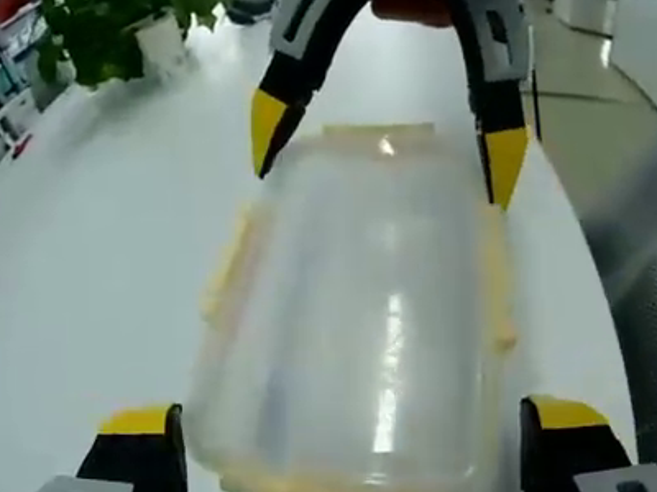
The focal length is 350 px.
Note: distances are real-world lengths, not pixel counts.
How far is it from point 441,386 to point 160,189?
307 mm

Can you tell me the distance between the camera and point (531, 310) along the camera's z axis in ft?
0.585

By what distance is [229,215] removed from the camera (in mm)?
276

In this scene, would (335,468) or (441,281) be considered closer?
(335,468)

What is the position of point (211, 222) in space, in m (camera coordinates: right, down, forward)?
(-0.097, -0.019, 0.275)

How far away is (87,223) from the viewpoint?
0.321 metres

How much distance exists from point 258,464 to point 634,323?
24.8cm

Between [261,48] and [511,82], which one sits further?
[261,48]

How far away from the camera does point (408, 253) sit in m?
0.217

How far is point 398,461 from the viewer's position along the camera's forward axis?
14.0 centimetres

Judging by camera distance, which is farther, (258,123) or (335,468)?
(258,123)

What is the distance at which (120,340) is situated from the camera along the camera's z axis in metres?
0.222

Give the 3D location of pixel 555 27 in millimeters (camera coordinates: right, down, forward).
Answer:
(2179, -2162, 2359)

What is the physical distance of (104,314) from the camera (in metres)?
0.240

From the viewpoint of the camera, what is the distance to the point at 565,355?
15.7cm

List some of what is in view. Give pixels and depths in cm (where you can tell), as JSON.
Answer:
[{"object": "potted plant", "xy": [122, 13], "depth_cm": 39.2}, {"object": "white table", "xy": [64, 276], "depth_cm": 28.0}, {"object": "clear plastic container", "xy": [360, 325]}]

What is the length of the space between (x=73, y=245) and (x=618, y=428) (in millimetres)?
486

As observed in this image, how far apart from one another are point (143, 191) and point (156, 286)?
0.136 meters
